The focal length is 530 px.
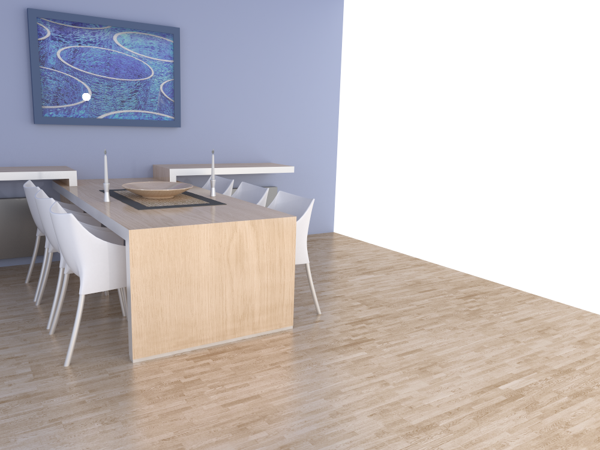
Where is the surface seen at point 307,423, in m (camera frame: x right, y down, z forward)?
(0.03, 0.86, 2.30)

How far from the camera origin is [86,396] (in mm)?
2461

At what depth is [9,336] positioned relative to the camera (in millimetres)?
3094

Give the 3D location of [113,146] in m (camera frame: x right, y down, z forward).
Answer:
(-1.69, -0.71, 4.82)

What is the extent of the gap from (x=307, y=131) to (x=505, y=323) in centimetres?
319

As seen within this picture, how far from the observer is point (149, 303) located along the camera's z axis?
280cm

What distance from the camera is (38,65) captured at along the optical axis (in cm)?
432

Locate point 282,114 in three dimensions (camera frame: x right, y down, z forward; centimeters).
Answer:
(-18, -118, 572)

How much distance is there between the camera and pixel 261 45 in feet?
17.9

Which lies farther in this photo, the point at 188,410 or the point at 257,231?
the point at 257,231

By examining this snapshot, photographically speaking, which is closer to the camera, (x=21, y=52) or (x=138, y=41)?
(x=21, y=52)

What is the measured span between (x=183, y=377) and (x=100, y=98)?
294cm

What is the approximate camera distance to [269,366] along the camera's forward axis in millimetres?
2828

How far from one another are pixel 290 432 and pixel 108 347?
4.26 feet

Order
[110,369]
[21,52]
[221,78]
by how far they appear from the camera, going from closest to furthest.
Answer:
1. [110,369]
2. [21,52]
3. [221,78]

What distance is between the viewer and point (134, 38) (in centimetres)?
469

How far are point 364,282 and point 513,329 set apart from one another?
4.19 ft

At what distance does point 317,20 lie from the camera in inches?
227

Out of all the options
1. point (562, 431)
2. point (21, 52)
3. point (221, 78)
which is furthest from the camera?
point (221, 78)

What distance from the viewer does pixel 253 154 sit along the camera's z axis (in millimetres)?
5614

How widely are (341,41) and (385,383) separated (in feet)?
14.3

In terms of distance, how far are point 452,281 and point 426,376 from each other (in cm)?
188

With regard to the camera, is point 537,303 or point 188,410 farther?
point 537,303
